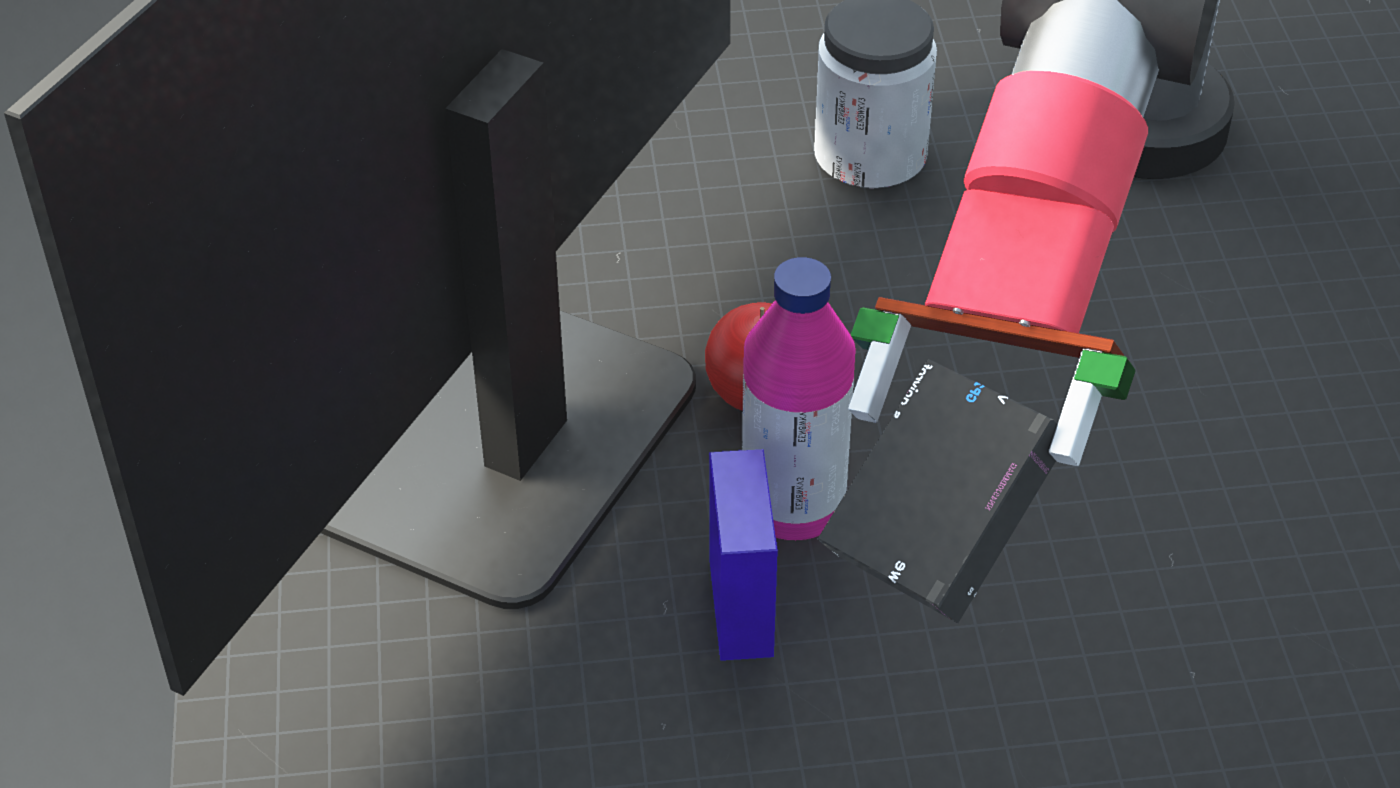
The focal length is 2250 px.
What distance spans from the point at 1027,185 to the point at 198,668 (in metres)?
0.464

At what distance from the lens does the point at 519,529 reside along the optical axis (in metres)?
1.298

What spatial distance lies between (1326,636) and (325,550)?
569 millimetres

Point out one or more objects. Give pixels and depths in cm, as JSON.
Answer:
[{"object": "bottle", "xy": [800, 399], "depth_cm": 122.0}, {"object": "monitor", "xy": [350, 281], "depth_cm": 111.3}]

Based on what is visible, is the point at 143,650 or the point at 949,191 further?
the point at 143,650

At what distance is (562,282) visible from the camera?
4.778 feet

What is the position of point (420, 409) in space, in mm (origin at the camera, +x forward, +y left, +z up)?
(1232, 153, -8)

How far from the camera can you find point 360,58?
1.049m

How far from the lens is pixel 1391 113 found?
1.573m

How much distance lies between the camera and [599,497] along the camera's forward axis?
131.5 cm

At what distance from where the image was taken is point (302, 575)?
4.226 ft

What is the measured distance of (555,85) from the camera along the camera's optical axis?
1248 mm

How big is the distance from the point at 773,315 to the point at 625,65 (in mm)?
206

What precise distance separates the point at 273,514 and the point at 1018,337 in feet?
1.246

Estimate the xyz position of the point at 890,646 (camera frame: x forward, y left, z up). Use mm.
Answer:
(1251, -106, -140)

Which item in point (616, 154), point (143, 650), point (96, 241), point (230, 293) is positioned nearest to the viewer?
point (96, 241)

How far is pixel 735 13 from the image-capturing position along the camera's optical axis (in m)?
1.655

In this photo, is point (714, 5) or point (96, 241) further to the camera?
point (714, 5)
